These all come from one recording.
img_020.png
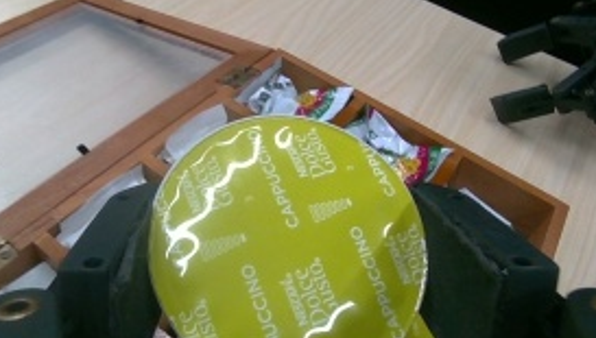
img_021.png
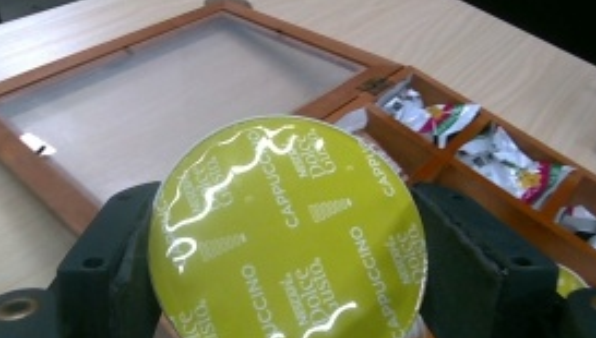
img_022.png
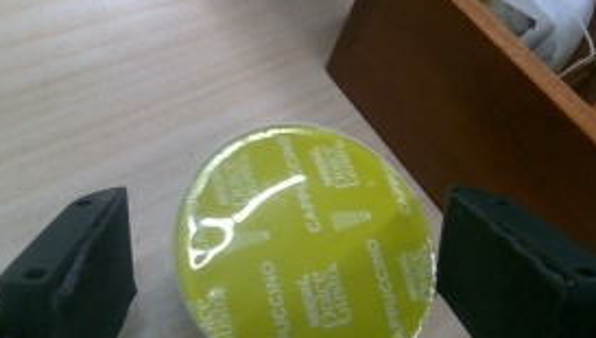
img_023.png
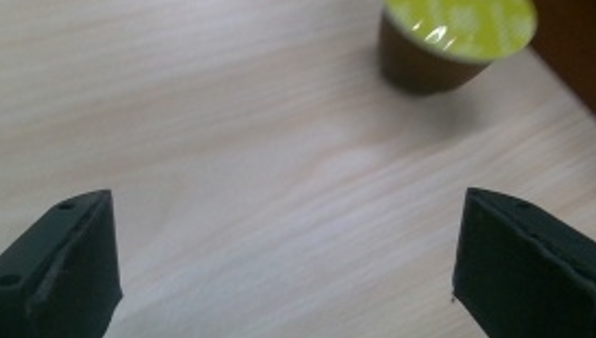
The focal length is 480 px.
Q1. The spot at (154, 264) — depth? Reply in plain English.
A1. Looking through the camera, the spot at (154, 264) is about 136 millimeters away.

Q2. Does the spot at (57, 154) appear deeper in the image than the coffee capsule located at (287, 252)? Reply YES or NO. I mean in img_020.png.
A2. YES

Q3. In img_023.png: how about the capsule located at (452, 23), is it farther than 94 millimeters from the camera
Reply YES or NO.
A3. YES

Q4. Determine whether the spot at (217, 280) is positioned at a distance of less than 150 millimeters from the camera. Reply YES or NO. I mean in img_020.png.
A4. YES

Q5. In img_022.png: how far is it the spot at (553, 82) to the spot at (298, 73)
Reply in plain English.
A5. The segment joining the spot at (553, 82) and the spot at (298, 73) has a length of 77 millimeters.

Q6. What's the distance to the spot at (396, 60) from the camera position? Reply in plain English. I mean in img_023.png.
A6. The spot at (396, 60) appears at a camera distance of 181 millimeters.

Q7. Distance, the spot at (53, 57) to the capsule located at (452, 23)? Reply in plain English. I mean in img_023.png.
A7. A string stretched from the spot at (53, 57) to the capsule located at (452, 23) would measure 140 millimeters.

